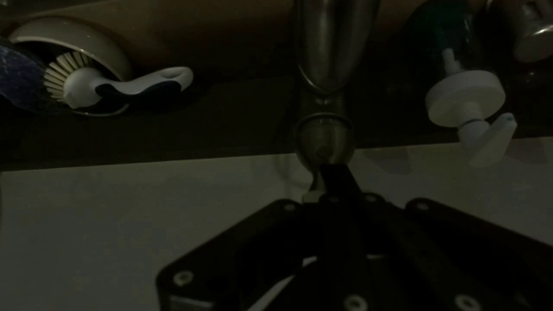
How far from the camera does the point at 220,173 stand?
0.383 meters

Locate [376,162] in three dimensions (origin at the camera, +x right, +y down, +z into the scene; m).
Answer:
(0.108, 0.007, 0.351)

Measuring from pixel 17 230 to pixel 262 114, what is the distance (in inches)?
13.58

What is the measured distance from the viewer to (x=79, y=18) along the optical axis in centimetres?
33.9

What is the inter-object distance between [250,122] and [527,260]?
32.5 centimetres

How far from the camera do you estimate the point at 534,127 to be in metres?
0.323

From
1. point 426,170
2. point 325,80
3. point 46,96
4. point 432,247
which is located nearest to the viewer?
point 432,247

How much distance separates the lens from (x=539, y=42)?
26.4 centimetres

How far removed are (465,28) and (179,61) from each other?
309 millimetres

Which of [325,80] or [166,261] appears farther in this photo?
[166,261]

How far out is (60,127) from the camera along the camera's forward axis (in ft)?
1.448

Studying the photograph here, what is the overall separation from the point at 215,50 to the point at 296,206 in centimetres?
29.9

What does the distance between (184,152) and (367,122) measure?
22.4cm

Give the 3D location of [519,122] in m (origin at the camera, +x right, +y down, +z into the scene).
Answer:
(0.246, -0.035, 0.324)

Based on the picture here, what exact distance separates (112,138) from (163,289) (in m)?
0.395

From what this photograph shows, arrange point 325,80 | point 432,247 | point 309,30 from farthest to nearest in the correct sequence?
point 325,80 → point 309,30 → point 432,247

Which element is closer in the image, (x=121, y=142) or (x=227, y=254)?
(x=227, y=254)

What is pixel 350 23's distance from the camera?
4.78 inches

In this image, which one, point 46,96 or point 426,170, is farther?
point 46,96

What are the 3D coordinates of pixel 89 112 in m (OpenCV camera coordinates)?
(-0.246, -0.057, 0.412)

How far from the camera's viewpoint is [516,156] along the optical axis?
32.5 cm

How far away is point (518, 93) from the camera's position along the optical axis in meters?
0.327

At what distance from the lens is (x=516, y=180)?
317 millimetres
